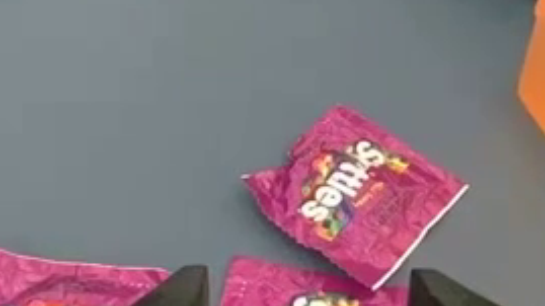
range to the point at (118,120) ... 30.2 cm.
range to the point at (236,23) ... 35.9 cm.
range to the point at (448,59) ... 35.6 cm.
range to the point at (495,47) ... 36.6 cm.
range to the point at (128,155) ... 28.8 cm.
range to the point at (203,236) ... 26.3 cm.
